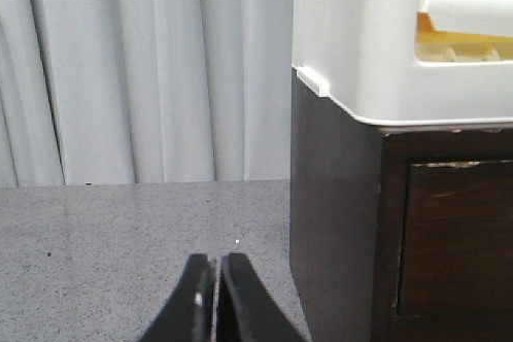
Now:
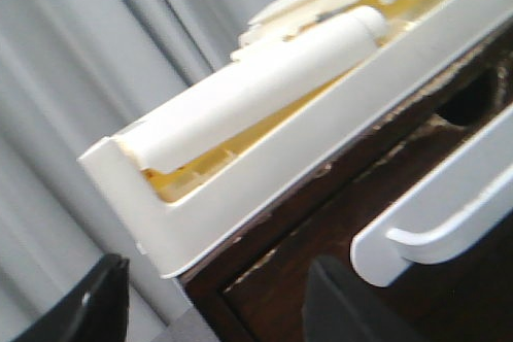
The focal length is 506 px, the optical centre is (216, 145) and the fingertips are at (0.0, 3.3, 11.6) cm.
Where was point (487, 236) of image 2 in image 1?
out of view
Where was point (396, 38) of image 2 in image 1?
out of view
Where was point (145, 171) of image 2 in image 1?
[422, 14]
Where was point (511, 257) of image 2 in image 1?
out of view
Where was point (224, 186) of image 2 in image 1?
[472, 78]
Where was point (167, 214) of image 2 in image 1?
[410, 67]
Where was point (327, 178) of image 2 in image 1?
out of view
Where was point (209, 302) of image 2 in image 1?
[394, 163]
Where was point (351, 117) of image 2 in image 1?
out of view
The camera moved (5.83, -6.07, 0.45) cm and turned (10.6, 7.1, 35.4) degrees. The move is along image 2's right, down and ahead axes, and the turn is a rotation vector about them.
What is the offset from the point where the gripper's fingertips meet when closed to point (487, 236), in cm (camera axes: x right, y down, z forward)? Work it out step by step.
Same point in image 1: out of view, so can't triangulate
Estimated depth ≈ 26.2 cm
Right of the camera ≈ 13.8 cm
Down from the camera ≈ 4.7 cm
From the fingertips = (right, down, depth) - fingertips = (13.8, 4.7, 26.2) - (0.0, 3.3, 11.6) = (13.8, 1.4, 14.6) cm
Between the fingers? no
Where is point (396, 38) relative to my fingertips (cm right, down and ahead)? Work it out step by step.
Same point in image 1: out of view, so can't triangulate
Estimated depth ≈ 26.2 cm
Right of the camera = (x - centre x) * depth / focal length = (396 - 216) * 26.2 / 506 = 9.3 cm
Down from the camera = (y - centre y) * depth / focal length = (38 - 145) * 26.2 / 506 = -5.5 cm
From the fingertips = (right, down, depth) - fingertips = (9.3, -5.5, 26.2) - (0.0, 3.3, 11.6) = (9.3, -8.8, 14.6) cm
Between the fingers? no
